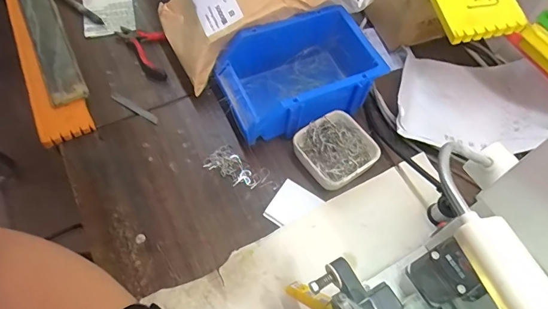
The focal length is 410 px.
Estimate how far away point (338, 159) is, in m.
0.469
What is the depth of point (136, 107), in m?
0.520
